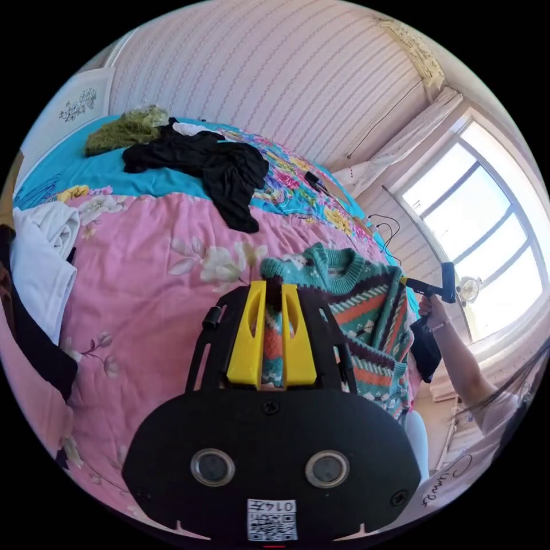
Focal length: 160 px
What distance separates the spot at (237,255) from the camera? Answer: roughly 336 mm
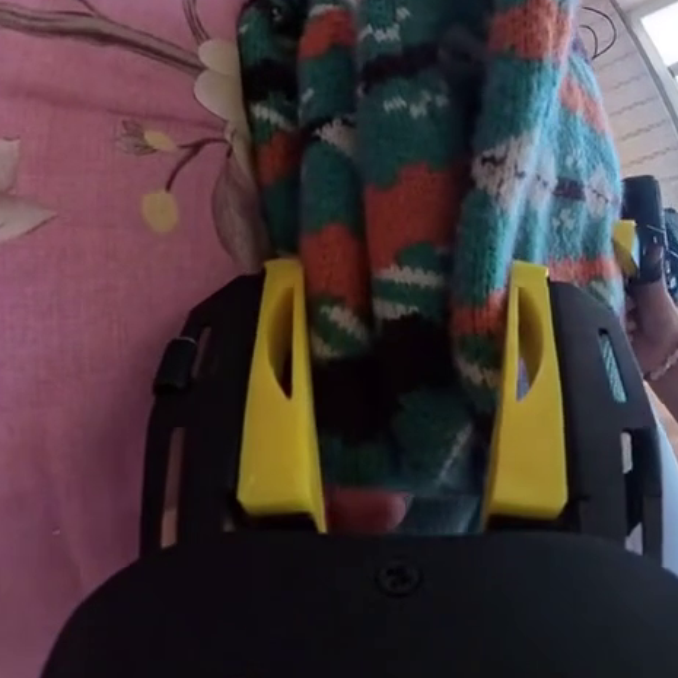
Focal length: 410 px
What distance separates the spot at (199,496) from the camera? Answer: roughly 72 mm
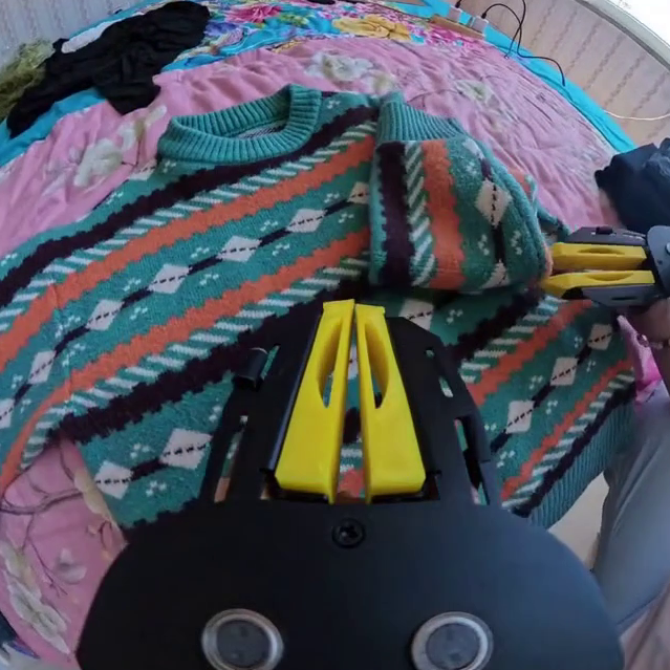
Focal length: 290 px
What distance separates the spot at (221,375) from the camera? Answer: roughly 226 mm
